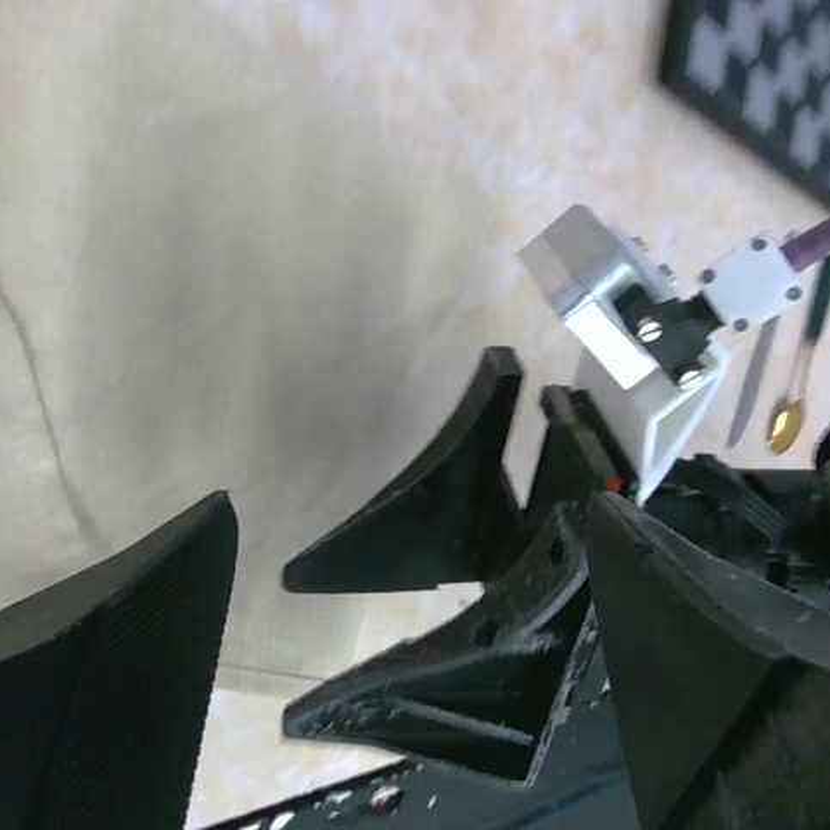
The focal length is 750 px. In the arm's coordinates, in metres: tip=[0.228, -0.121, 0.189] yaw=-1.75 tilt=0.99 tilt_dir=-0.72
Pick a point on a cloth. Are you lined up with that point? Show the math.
Cloth: at (106, 310)
Where the gripper would land if lowered straight down: (126, 440)
Gap right in the image ~ -0.007 m
Gap up in the image ~ 0.051 m
Image right, in the arm's axes = (cos(yaw), sin(yaw)) = (cos(-1.75), sin(-1.75)) = (-0.178, -0.984)
Image up, in the arm's axes = (-sin(yaw), cos(yaw)) = (0.984, -0.178)
Move = gap right * image right + gap up * image up = -0.007 * (-0.178, -0.984) + 0.051 * (0.984, -0.178) = (0.051, -0.002) m
Goal = tip + move = (0.228, -0.121) + (0.051, -0.002) = (0.279, -0.123) m
Distance to move = sqrt(0.051**2 + (-0.002)**2) = 0.051 m
Lined up (within 0.02 m)? 0.051 >= 0.02, so no
